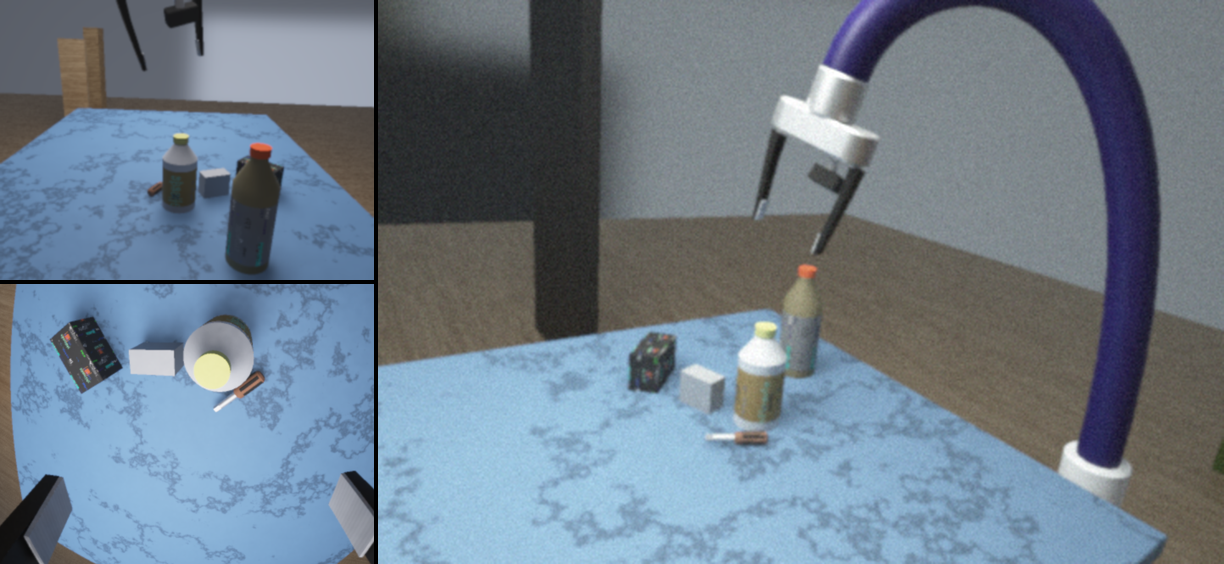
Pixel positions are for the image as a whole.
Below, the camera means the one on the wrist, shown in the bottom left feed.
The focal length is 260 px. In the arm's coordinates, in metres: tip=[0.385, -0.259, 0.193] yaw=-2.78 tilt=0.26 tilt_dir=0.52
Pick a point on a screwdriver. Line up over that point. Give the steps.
Screwdriver: pixel (243, 389)
Spot straight below the gripper: (236, 367)
Error right in the image ≈ 0.009 m
Error up in the image ≈ -0.061 m
Image right, in the arm's axes = (cos(yaw), sin(yaw)) = (cos(-2.78), sin(-2.78)) = (-0.935, -0.354)
Image up, in the arm's axes = (-sin(yaw), cos(yaw)) = (0.354, -0.935)
Move = error right × image right + error up × image up = 0.009 × (-0.935, -0.354) + (-0.061) × (0.354, -0.935) = (-0.030, 0.054) m
Goal = tip + move = (0.385, -0.259) + (-0.030, 0.054) = (0.355, -0.205) m
Distance to move = √((-0.030)² + 0.054²) = 0.062 m
Lined up before moving (within 0.02 m)? 0.062 ≥ 0.02, so no
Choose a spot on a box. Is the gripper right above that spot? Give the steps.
Box: pixel (86, 353)
Spot straight below the gripper: (236, 367)
Error right in the image ≈ -0.200 m
Error up in the image ≈ -0.013 m (measured parallel to the ground, though from here the point appears above the landing spot)
Image right, in the arm's axes = (cos(yaw), sin(yaw)) = (cos(-2.78), sin(-2.78)) = (-0.935, -0.354)
Image up, in the arm's axes = (-sin(yaw), cos(yaw)) = (0.354, -0.935)
Move = error right × image right + error up × image up = -0.200 × (-0.935, -0.354) + (-0.013) × (0.354, -0.935) = (0.182, 0.083) m
Goal = tip + move = (0.385, -0.259) + (0.182, 0.083) = (0.567, -0.176) m
Distance to move = √(0.182² + 0.083²) = 0.200 m
Lined up (within 0.02 m)? 0.200 ≥ 0.02, so no
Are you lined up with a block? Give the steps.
Block: pixel (157, 359)
Spot straight below the gripper: (236, 367)
Error right in the image ≈ -0.100 m
Error up in the image ≈ -0.019 m (measured parallel to the ground, though from here the point appears above the landing spot)
Image right, in the arm's axes = (cos(yaw), sin(yaw)) = (cos(-2.78), sin(-2.78)) = (-0.935, -0.354)
Image up, in the arm's axes = (-sin(yaw), cos(yaw)) = (0.354, -0.935)
Move = error right × image right + error up × image up = -0.100 × (-0.935, -0.354) + (-0.019) × (0.354, -0.935) = (0.087, 0.053) m
Goal = tip + move = (0.385, -0.259) + (0.087, 0.053) = (0.472, -0.206) m
Distance to move = √(0.087² + 0.053²) = 0.102 m
Lined up (within 0.02 m)? 0.102 ≥ 0.02, so no
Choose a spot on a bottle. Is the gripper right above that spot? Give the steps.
Bottle: pixel (215, 362)
Spot straight below the gripper: (236, 367)
Error right in the image ≈ -0.016 m
Error up in the image ≈ 0.009 m
Image right, in the arm's axes = (cos(yaw), sin(yaw)) = (cos(-2.78), sin(-2.78)) = (-0.935, -0.354)
Image up, in the arm's axes = (-sin(yaw), cos(yaw)) = (0.354, -0.935)
Move = error right × image right + error up × image up = -0.016 × (-0.935, -0.354) + 0.009 × (0.354, -0.935) = (0.018, -0.003) m
Goal = tip + move = (0.385, -0.259) + (0.018, -0.003) = (0.403, -0.262) m
Distance to move = √(0.018² + (-0.003)²) = 0.018 m
Lined up (within 0.02 m)? 0.018 < 0.02, so yes
